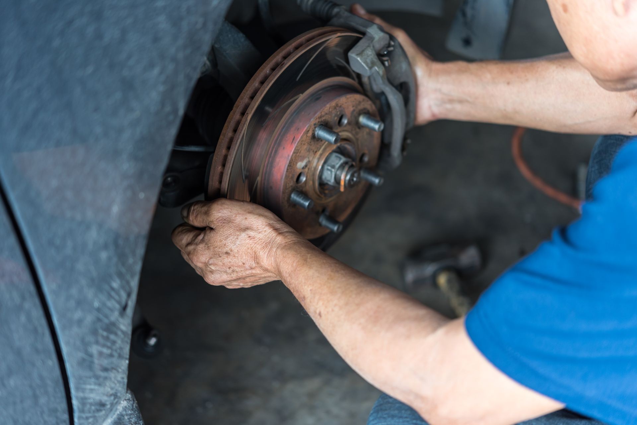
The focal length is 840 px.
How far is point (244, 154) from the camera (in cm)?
97.5
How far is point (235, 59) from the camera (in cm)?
101.3
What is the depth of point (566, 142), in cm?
173.6
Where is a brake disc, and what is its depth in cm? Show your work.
Location: (294, 142)
Opposite edges: (281, 216), (330, 27)
Size in pixels = sqrt((330 - 281)**2 + (216 - 27)**2) = 195 px
Physical size ~ 23.4 cm
Depth = focal length * physical size / size in pixels = 840 * 23.4 / 195 = 100.8 cm
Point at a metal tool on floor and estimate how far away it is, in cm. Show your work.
Location: (444, 272)
Opposite edges: (404, 266), (477, 271)
Size in pixels = sqrt((477 - 404)**2 + (271 - 266)**2) = 73 px
Physical size ~ 12.6 cm
Depth = focal length * physical size / size in pixels = 840 * 12.6 / 73 = 145.0 cm
